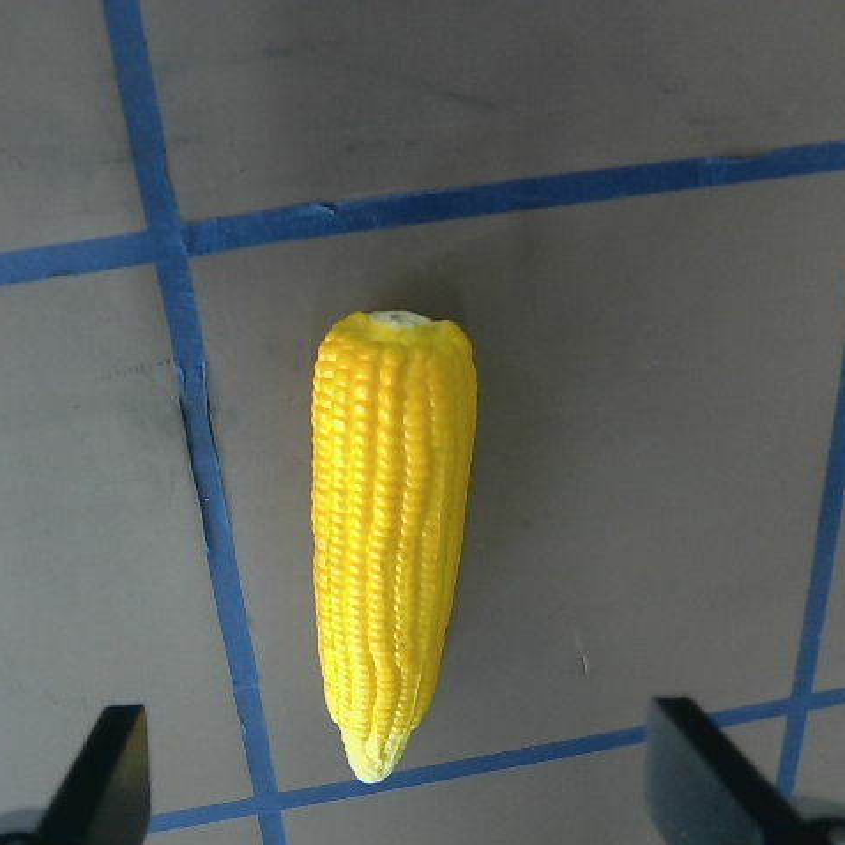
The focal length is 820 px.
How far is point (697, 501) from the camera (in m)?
0.316
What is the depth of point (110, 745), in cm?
12.9
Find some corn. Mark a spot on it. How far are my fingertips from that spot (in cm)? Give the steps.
Where the fingertips would meet: at (389, 720), depth ≈ 16.0 cm
Corn: at (395, 372), depth ≈ 23.5 cm
Forward = object depth - fingertip depth = 23.5 - 16.0 = 7.5 cm
Right of the fingertips ≈ 0.7 cm
Down from the fingertips ≈ -7.3 cm
Distance = sqrt(forward^2 + right^2 + down^2) = sqrt(7.5^2 + 0.7^2 + (-7.3)^2) = 10.5 cm
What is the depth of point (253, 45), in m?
0.235
